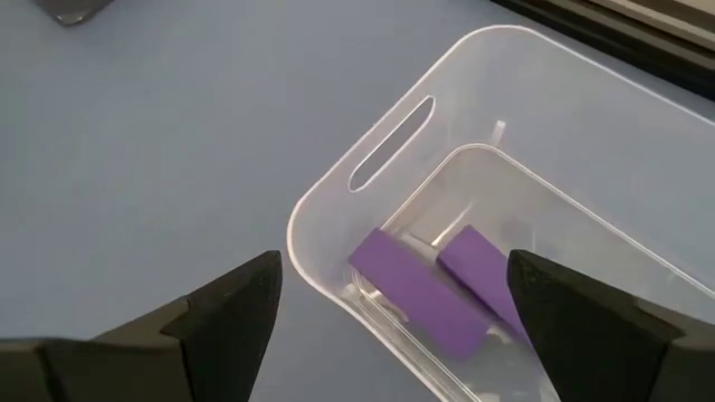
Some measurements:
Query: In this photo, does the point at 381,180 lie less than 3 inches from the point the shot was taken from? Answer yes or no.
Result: No.
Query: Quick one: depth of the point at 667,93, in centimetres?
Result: About 21.7 centimetres from the camera.
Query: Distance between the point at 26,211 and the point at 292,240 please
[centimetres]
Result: Around 24.9 centimetres.
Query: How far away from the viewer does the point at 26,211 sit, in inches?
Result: Depth: 10.2 inches.
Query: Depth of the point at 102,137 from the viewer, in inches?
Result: It's about 10.7 inches away.
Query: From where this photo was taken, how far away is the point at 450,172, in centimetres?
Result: Depth: 22.2 centimetres.
